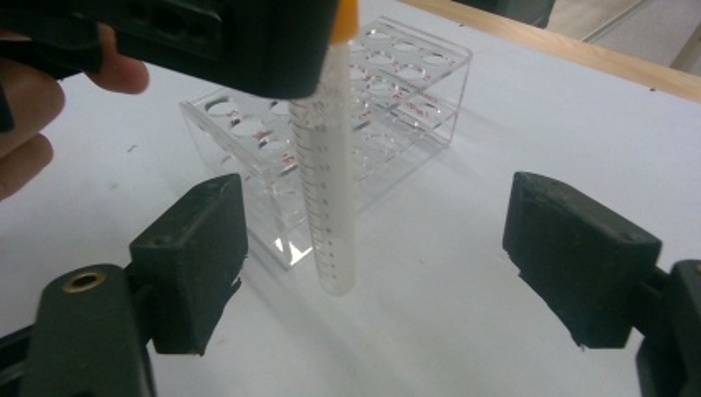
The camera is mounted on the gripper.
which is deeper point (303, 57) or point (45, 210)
Point (45, 210).
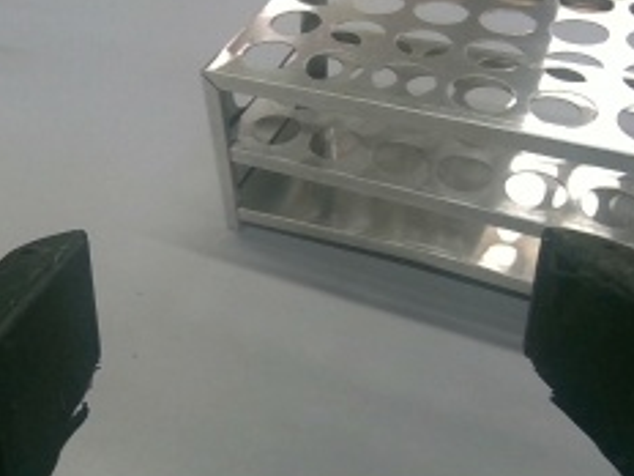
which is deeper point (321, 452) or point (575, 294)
Point (321, 452).
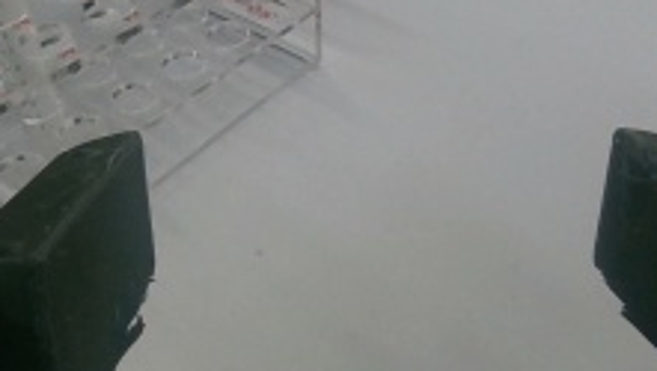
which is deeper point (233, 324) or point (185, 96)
Point (185, 96).
